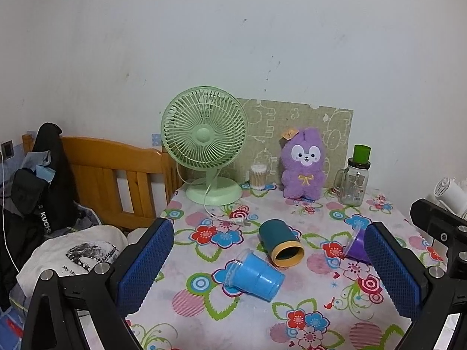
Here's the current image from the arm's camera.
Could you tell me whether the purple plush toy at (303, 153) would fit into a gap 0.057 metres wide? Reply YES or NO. NO.
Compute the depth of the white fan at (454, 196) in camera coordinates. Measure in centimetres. Roughly 65.7 centimetres from the viewpoint.
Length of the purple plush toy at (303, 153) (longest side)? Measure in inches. Best guess, 8.3 inches.
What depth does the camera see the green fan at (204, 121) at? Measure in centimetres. That's 52.6 centimetres.
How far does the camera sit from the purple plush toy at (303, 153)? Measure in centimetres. The depth is 70.3 centimetres.
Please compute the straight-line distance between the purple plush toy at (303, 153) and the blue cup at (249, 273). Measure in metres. roughly 0.441 metres
